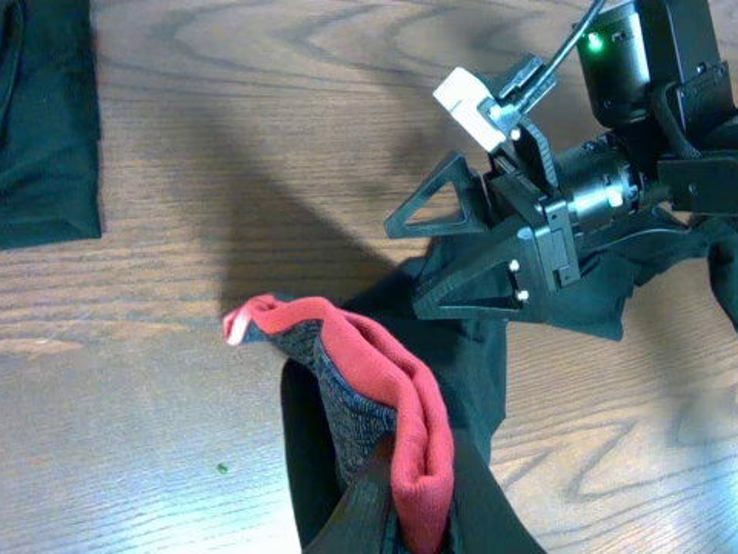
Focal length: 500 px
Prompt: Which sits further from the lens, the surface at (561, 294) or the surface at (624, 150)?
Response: the surface at (561, 294)

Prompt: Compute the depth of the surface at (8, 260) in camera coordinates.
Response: 15.1 inches

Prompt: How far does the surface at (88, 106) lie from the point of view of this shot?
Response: 15.6 inches

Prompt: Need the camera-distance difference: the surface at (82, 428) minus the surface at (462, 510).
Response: 12.3 inches

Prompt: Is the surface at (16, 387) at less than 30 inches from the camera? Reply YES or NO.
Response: YES

